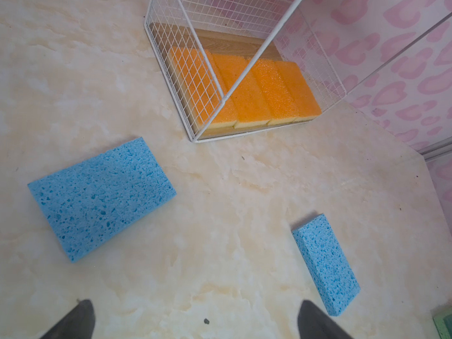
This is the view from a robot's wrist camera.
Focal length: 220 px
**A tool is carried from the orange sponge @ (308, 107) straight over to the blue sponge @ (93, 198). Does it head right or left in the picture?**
left

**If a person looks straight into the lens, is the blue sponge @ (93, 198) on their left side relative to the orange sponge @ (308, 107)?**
no

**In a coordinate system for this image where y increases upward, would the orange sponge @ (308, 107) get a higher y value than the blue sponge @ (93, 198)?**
yes

